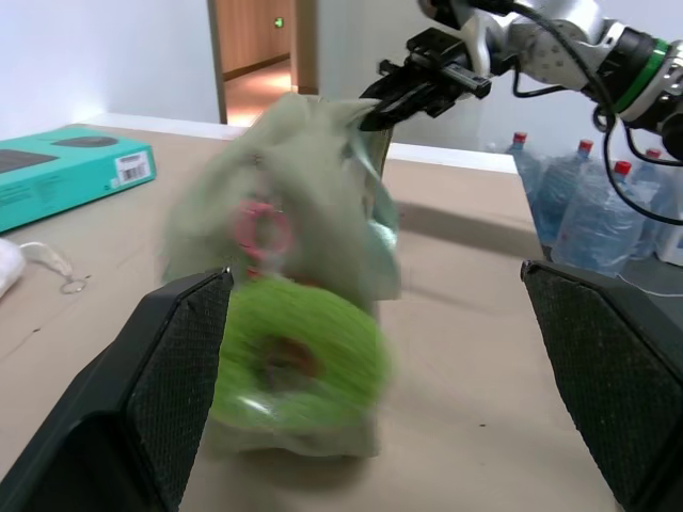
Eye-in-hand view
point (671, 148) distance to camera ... 36 cm.
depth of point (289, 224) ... 15 cm.
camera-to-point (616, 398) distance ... 7 cm.
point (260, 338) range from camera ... 14 cm.
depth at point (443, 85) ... 33 cm.
